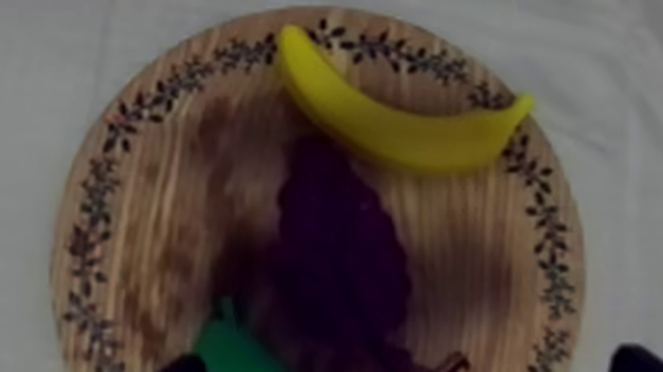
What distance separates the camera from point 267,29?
362mm

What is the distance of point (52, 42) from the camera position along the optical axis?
1.163 feet

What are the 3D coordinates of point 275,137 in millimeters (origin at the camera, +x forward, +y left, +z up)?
(362, 31, 27)

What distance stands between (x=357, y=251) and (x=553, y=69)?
17.8 cm

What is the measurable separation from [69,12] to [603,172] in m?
0.341

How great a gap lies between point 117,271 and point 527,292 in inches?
9.07

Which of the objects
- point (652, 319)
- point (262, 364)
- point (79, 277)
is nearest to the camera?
point (262, 364)

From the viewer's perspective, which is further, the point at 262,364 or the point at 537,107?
the point at 537,107

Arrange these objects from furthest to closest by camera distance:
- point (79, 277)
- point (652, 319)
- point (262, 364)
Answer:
1. point (652, 319)
2. point (79, 277)
3. point (262, 364)

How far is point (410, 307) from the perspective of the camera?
35.4cm

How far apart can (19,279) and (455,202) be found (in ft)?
0.835

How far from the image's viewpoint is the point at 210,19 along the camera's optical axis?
0.366 meters

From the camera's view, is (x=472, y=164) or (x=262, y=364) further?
(x=472, y=164)

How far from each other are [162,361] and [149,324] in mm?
21

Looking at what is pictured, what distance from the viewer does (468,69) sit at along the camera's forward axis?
0.371m

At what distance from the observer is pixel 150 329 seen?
0.338 metres

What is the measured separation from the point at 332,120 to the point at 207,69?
0.264ft

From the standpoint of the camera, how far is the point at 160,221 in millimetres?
348

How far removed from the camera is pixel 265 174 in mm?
359

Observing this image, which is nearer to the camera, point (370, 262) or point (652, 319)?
point (370, 262)

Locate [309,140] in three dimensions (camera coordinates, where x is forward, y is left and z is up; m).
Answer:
(0.358, 0.012, 0.025)

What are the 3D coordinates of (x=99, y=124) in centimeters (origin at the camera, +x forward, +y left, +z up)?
(34.5, 13.0, 3.5)

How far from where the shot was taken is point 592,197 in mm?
374
